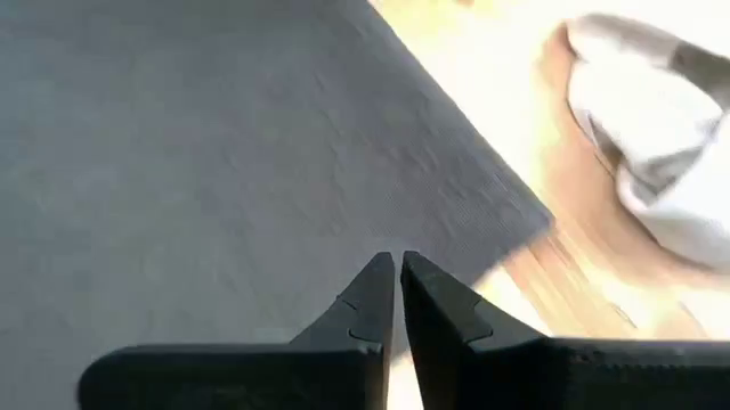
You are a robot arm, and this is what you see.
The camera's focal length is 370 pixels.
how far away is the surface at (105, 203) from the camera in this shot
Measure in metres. 0.241 metres.
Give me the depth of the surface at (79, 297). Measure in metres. 0.231 metres.
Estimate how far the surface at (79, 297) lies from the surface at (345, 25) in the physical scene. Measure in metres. 0.255 metres.
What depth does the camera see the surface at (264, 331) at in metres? 0.236 metres.
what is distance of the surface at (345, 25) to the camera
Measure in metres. 0.269 metres.
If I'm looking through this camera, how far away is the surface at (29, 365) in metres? 0.224 metres.
